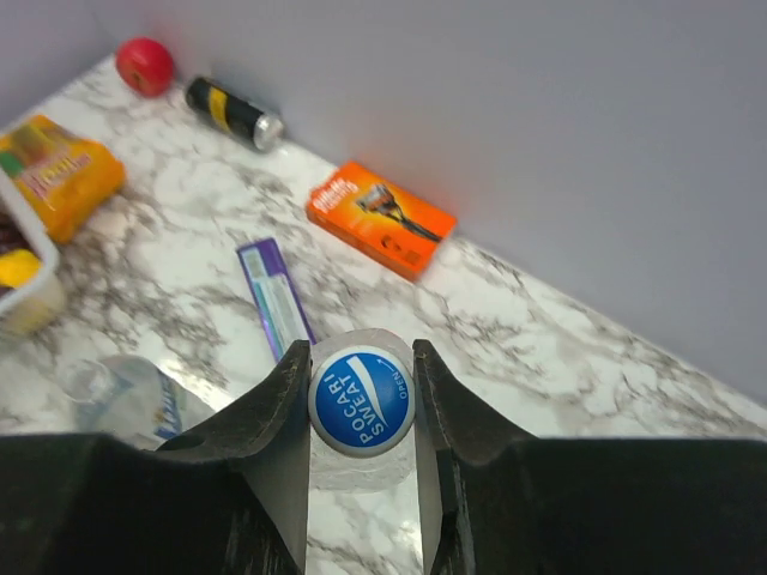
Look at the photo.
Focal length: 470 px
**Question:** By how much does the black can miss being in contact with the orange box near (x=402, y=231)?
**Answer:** 11cm.

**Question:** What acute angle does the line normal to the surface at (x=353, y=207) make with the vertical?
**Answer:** 1 degree.

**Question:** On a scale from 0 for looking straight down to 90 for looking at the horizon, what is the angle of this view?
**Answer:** 28 degrees.

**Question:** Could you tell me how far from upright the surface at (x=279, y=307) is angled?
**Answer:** 89 degrees.

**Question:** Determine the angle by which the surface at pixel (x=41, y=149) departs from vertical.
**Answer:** 85 degrees.

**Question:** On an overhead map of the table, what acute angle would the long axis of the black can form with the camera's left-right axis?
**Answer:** 29 degrees.

